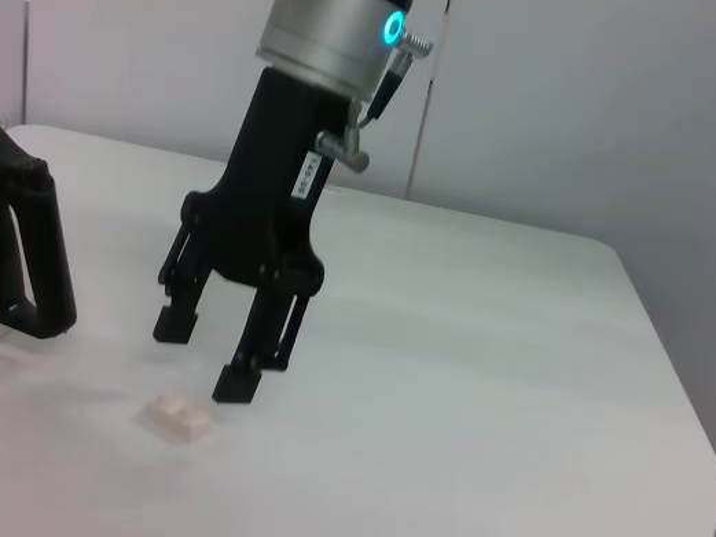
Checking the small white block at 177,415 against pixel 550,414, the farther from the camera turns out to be pixel 550,414.
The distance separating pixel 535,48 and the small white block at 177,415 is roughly 0.517 meters.
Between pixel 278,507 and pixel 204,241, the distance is 0.125 meters.
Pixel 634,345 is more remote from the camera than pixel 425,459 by 0.178 meters.
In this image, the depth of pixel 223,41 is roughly 0.797 meters.
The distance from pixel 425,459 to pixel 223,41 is 0.509 meters.
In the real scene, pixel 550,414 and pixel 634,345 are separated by 0.143 meters, point to point.
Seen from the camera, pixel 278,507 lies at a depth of 0.377 meters.
